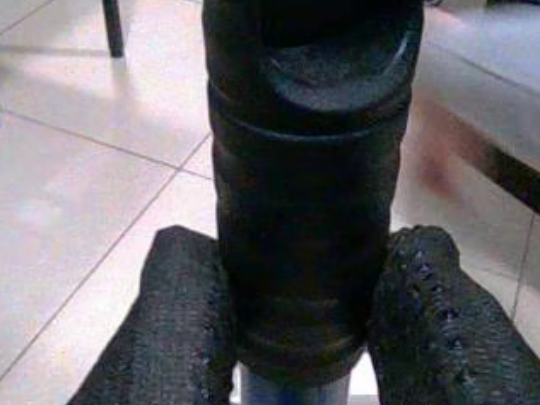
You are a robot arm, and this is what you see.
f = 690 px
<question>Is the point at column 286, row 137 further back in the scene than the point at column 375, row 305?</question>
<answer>no</answer>
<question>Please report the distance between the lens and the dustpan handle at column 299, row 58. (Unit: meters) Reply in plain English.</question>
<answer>I'd say 0.072 m.</answer>
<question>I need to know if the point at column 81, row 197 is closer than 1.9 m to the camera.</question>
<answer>yes</answer>
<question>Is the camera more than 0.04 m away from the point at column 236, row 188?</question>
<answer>yes</answer>
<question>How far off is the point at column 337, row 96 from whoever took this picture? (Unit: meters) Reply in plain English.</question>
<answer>About 0.071 m from the camera.</answer>
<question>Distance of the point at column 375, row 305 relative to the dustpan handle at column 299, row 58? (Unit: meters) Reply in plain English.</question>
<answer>It's about 0.039 m.</answer>
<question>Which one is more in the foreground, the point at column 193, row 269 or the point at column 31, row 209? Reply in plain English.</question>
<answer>It's the point at column 193, row 269.</answer>
